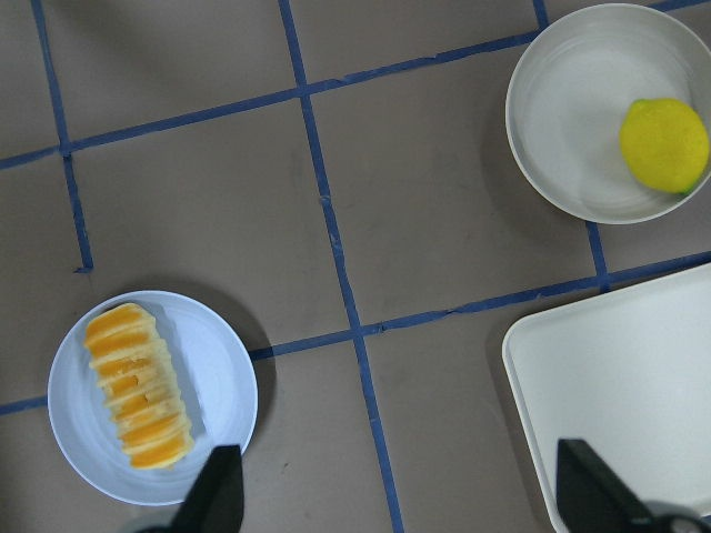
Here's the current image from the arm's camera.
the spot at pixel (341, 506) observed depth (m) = 0.496
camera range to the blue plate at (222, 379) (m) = 0.499
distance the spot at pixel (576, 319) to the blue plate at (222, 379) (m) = 0.340
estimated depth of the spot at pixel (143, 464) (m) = 0.464
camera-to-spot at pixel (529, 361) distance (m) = 0.486
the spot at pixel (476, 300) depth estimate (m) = 0.491
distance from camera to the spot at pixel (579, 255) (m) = 0.487
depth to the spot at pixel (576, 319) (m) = 0.484
